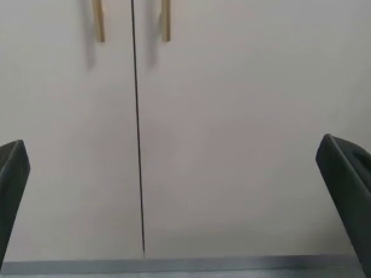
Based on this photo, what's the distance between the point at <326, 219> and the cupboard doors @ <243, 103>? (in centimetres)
31.8
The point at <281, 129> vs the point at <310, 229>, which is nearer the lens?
point at <281, 129>
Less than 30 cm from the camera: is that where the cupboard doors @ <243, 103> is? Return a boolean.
false
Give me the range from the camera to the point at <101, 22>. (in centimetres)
48.3
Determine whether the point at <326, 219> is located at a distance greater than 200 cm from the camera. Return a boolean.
false
